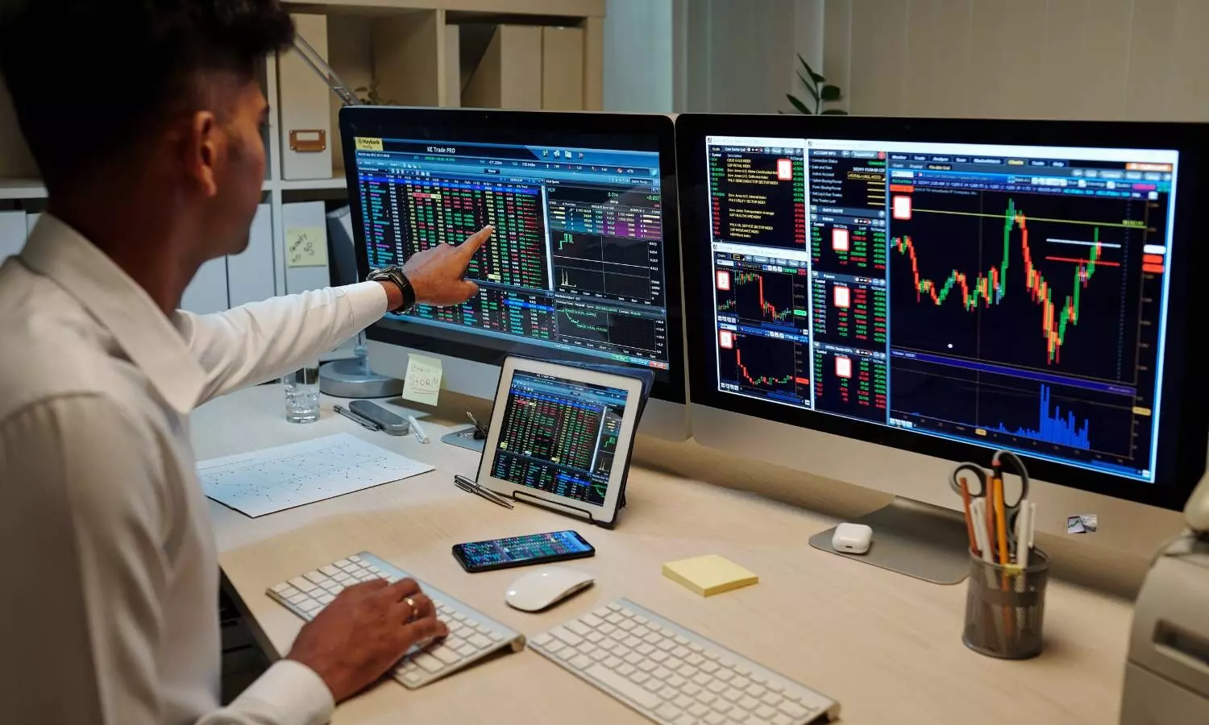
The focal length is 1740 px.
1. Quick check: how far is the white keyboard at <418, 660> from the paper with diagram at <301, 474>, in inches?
about 20 inches
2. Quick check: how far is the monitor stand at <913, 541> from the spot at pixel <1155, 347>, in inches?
about 14 inches
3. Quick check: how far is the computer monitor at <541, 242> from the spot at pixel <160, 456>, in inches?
about 29 inches
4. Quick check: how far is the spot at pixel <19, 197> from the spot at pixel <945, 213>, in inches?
about 56 inches
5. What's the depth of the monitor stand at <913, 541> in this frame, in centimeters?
about 188 centimeters
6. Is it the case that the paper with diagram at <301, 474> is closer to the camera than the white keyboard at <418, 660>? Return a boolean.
false
